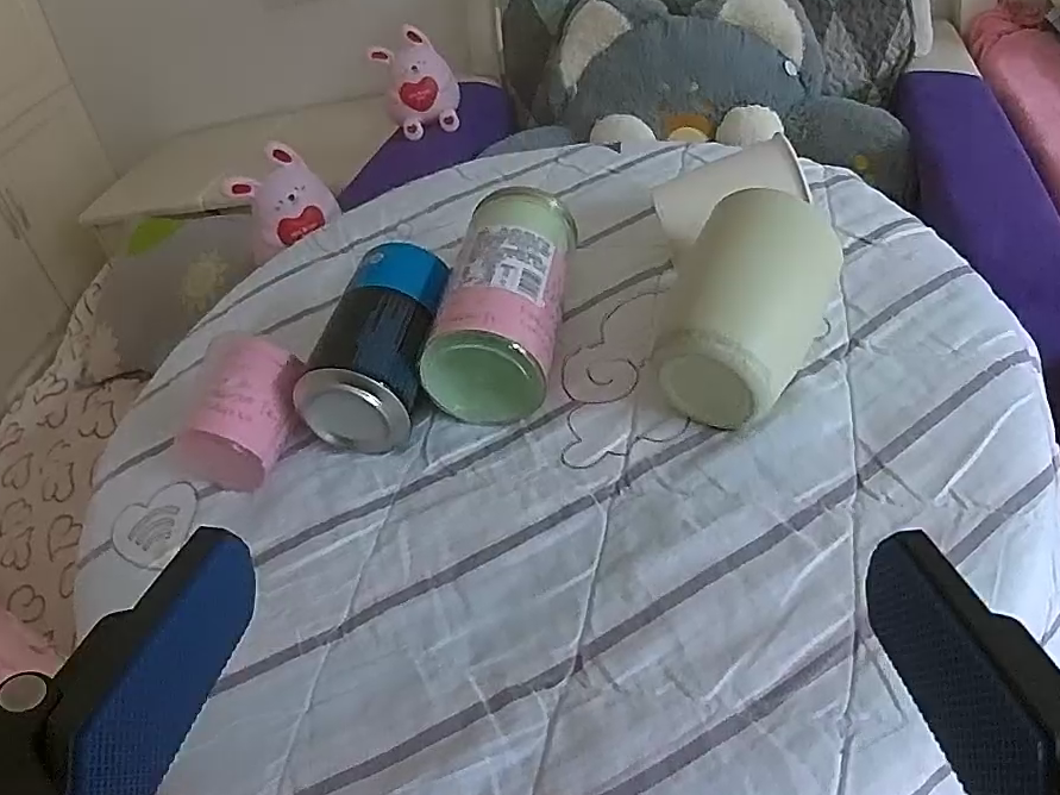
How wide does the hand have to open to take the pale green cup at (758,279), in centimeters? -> Close to 7.1cm.
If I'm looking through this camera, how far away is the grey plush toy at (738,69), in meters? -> Looks like 0.940m.
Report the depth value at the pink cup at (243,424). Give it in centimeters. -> It's about 35.5cm away.
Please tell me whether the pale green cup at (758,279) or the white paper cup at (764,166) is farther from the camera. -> The white paper cup is further away.
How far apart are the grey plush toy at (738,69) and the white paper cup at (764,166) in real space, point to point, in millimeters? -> My estimate is 615mm.
